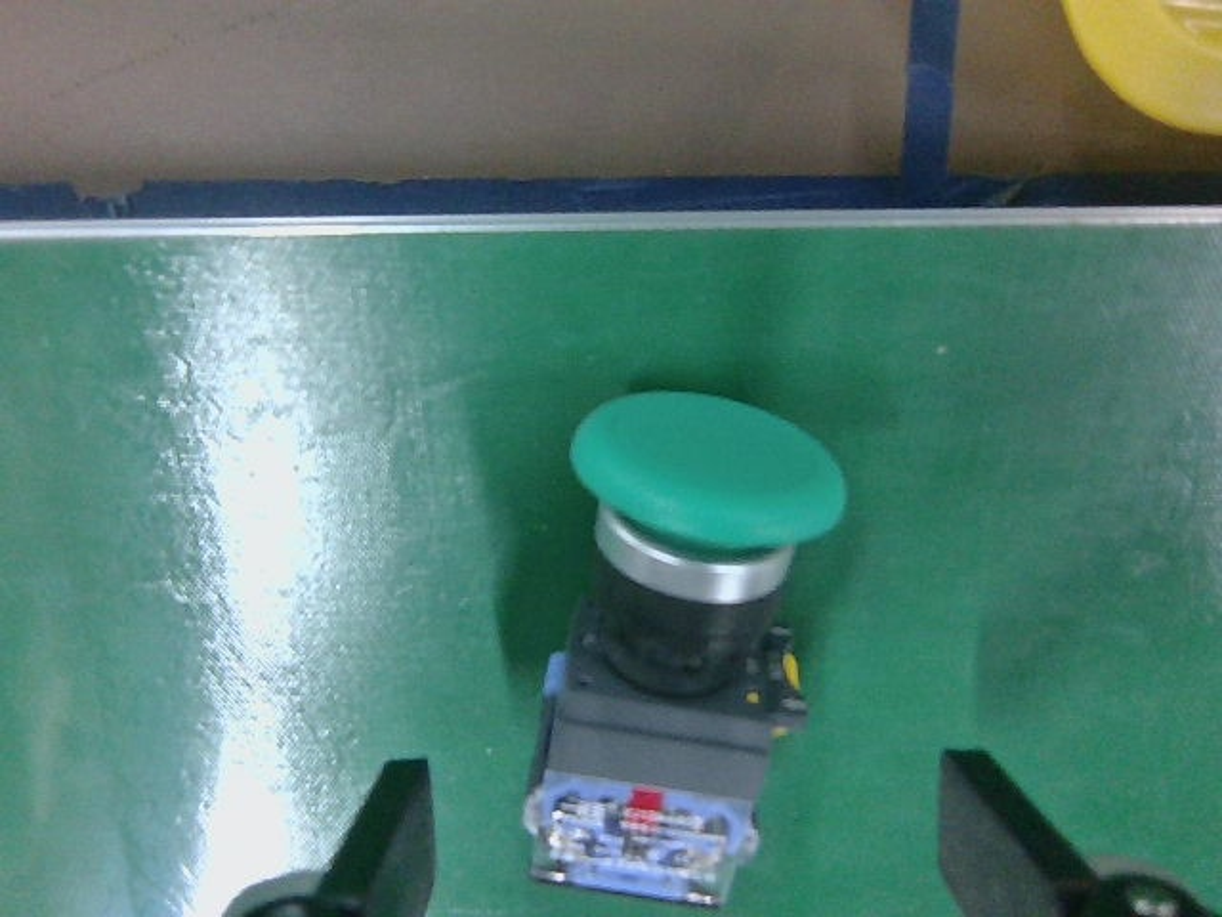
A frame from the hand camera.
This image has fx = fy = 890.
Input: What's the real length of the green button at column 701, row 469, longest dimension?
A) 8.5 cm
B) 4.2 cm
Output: B)
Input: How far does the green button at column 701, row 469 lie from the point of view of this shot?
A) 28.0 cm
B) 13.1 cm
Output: B)
